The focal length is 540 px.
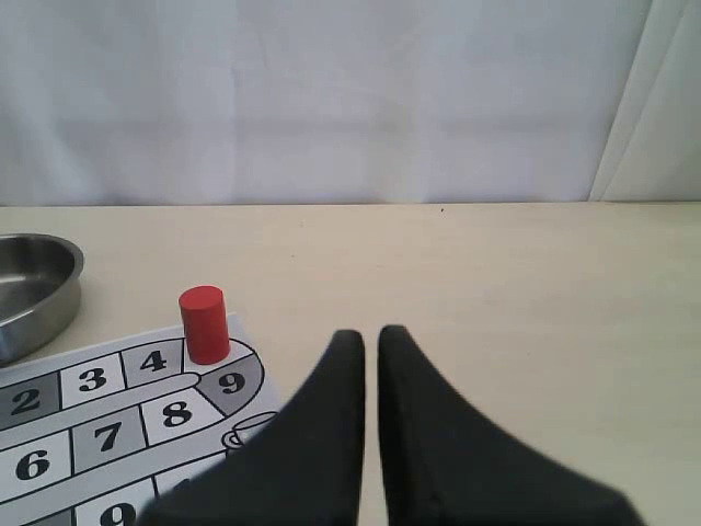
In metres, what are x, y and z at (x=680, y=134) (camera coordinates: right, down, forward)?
(0.413, -0.133, 0.680)

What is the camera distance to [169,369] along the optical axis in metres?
0.432

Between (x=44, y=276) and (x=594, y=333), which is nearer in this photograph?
(x=594, y=333)

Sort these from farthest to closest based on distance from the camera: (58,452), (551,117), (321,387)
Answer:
(551,117), (58,452), (321,387)

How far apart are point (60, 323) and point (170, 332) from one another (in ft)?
0.300

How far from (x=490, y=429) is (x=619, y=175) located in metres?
0.726

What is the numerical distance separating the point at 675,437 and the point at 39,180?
739mm

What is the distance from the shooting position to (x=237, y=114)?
66.9 cm

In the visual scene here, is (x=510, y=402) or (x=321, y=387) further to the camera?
(x=510, y=402)

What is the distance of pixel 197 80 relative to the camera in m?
0.647

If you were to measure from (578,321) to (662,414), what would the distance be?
11.4 centimetres

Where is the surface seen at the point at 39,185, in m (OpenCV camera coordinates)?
(-0.404, -0.072, 0.711)

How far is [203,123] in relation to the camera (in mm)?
674

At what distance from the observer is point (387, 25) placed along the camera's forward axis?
2.029 ft

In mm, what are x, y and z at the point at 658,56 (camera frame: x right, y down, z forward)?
(358, -213, 631)

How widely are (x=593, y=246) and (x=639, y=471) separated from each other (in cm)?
32.1

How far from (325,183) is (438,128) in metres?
0.162

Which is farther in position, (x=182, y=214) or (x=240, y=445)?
(x=182, y=214)

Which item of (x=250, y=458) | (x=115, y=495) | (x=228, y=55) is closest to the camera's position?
(x=250, y=458)

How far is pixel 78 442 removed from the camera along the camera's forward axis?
36.9 centimetres

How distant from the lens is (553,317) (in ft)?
1.627

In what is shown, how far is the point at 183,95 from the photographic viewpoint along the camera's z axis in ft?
2.153

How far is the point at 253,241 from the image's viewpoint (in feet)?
2.061
